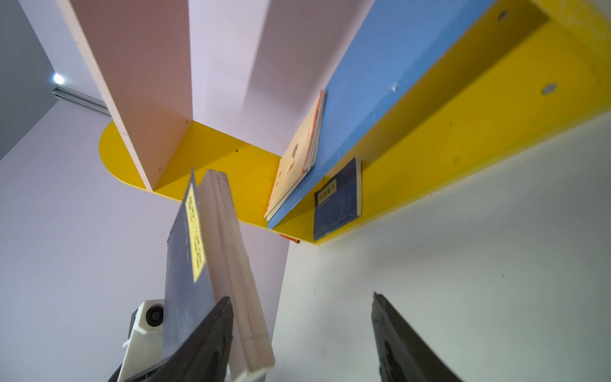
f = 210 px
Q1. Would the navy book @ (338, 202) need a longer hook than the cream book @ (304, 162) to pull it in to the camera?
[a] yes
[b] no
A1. [a]

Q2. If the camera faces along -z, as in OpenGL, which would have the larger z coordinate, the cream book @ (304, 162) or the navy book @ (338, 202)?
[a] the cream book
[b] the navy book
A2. [a]

